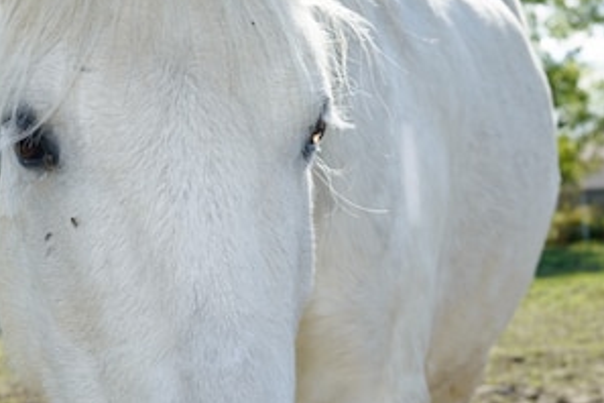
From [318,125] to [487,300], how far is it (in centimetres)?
177

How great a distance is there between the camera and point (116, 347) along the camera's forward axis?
1.71 m

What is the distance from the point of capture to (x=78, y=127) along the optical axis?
69.7 inches

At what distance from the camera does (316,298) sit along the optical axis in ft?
7.70

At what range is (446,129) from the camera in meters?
3.05

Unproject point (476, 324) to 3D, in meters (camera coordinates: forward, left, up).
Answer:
(3.56, -0.54, -0.38)

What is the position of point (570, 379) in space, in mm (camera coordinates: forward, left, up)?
(7853, -1841, -1221)

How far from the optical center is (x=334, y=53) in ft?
7.41

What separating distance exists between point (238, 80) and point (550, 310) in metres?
11.2

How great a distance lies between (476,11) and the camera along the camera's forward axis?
150 inches

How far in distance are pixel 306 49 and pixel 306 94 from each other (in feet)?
0.28

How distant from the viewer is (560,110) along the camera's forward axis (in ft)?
110

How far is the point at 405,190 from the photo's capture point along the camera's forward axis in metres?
2.57

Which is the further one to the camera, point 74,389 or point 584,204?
point 584,204

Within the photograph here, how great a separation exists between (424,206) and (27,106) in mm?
1146

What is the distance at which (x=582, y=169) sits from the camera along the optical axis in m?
38.4

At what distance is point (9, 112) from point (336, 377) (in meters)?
0.93

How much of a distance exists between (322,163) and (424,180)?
54 cm

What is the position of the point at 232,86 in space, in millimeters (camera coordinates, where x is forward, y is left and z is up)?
(1780, 107, 176)

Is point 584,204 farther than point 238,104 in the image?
Yes
